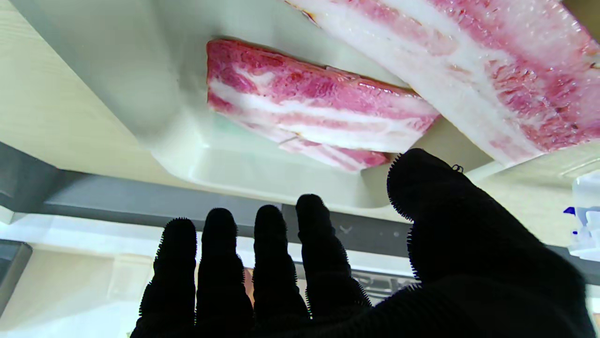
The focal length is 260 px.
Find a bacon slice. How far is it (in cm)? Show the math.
Position in the image: (342, 111)
Opposite edges: (207, 79), (417, 139)
Apparent size = √((417 - 207)² + (139 - 79)²) = 218 px
Physical size ≈ 15.4 cm
Distance = focal length · physical size / apparent size = 260 · 15.4 / 218 = 18.4 cm
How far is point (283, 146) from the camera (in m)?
0.240
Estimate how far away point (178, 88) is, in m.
0.192
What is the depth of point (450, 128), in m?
0.163
